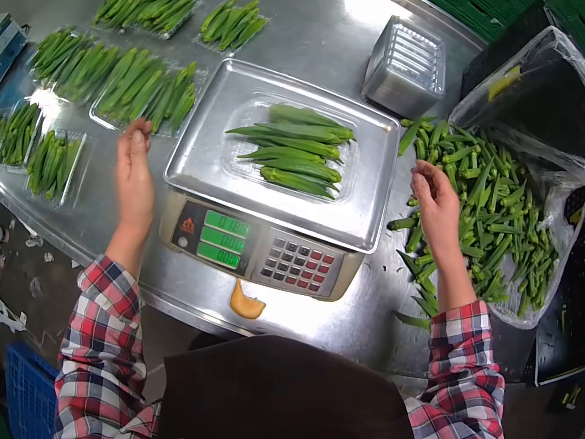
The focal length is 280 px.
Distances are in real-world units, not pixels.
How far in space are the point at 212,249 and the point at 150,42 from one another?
51.8 centimetres

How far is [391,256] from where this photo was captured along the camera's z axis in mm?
523

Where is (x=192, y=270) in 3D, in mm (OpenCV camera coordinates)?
(-177, 92, 463)

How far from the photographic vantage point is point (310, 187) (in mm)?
383

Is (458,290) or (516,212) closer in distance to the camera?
(458,290)

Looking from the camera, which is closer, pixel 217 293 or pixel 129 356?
pixel 129 356

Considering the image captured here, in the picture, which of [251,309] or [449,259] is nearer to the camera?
[449,259]

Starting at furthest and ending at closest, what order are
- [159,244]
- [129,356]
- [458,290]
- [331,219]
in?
1. [159,244]
2. [331,219]
3. [458,290]
4. [129,356]

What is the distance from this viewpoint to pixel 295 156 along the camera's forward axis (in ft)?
1.235

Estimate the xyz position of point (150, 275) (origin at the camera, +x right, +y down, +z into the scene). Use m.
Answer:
(-0.257, 0.104, 0.450)

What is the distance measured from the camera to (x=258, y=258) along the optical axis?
44.0cm

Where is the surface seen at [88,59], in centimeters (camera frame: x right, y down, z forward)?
(-42.9, -33.6, 39.2)

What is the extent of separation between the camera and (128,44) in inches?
19.37

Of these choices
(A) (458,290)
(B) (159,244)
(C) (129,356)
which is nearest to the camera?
(C) (129,356)

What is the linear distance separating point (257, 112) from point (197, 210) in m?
0.181

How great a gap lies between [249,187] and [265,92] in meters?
0.160

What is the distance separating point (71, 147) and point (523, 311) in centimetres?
120.2

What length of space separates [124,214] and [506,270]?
841mm

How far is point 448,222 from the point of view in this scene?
326 mm

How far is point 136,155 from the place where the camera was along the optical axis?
27.9 centimetres

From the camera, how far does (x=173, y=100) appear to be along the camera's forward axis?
46.8 centimetres

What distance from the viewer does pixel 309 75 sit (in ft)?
1.786

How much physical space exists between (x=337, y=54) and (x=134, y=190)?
54.4 cm
